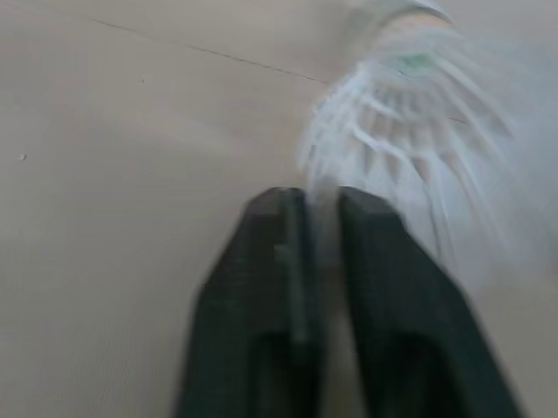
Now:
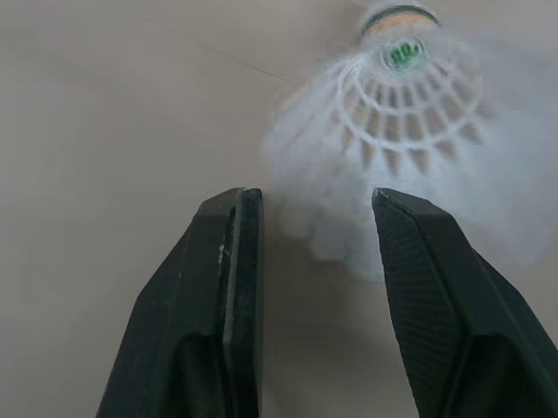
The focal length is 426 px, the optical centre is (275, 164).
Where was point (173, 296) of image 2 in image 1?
on the gripper
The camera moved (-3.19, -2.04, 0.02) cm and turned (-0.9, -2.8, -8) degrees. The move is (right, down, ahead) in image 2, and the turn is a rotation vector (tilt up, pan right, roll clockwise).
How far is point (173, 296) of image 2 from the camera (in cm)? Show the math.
In image 1: it moves with the camera, so can't triangulate
Depth ~ 6.1 cm
